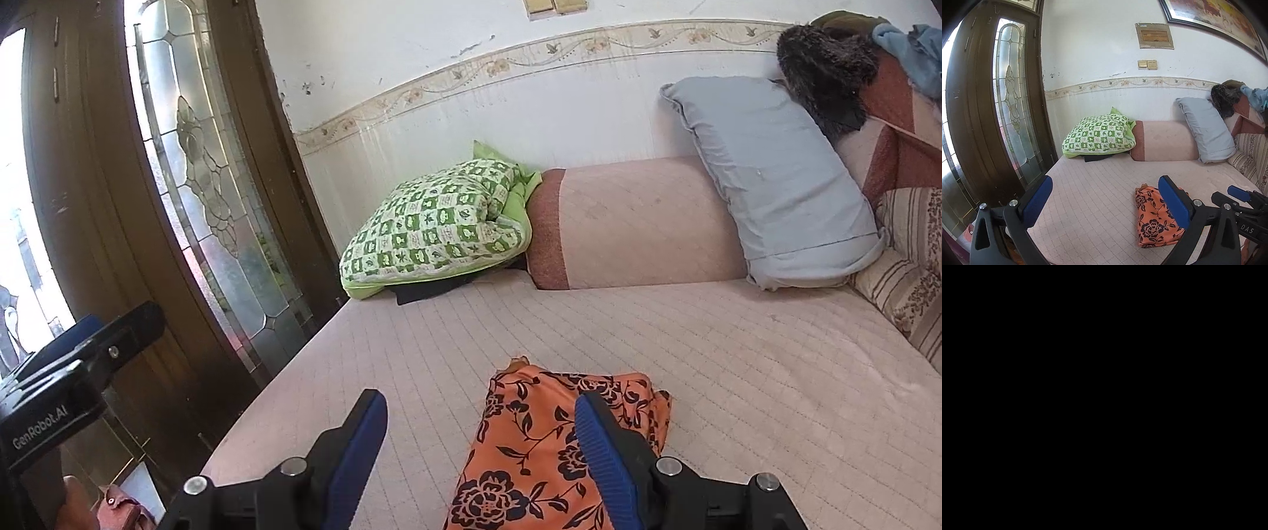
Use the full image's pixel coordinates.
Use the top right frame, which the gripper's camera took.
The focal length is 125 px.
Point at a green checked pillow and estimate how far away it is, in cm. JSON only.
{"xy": [1099, 139], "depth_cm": 78.1}
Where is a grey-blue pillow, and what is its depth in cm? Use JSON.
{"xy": [1207, 128], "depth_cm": 64.3}
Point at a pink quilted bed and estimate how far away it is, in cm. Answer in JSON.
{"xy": [1101, 187], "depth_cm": 60.6}
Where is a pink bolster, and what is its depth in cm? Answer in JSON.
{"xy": [1164, 140], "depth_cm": 81.0}
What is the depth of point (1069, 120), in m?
1.269
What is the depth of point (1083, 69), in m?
1.049
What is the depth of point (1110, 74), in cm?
101.7
